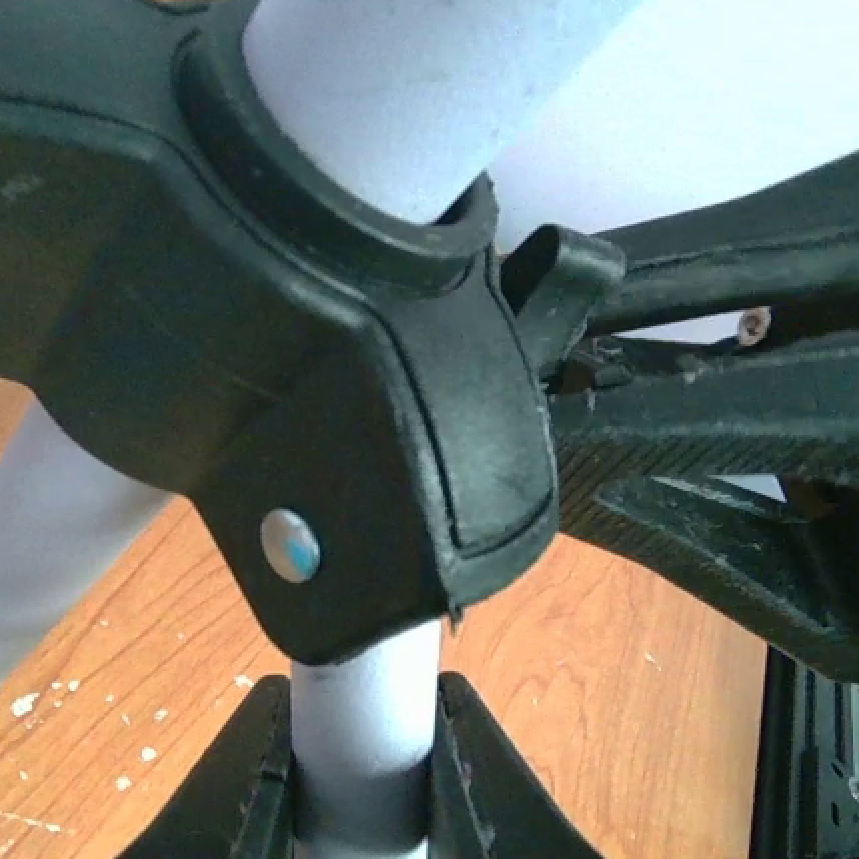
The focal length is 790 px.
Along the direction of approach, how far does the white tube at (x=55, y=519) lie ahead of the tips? 0.7 cm.
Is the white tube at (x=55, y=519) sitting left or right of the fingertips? Left.
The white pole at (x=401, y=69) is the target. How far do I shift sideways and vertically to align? 0.2 cm to the right and 7.2 cm up.
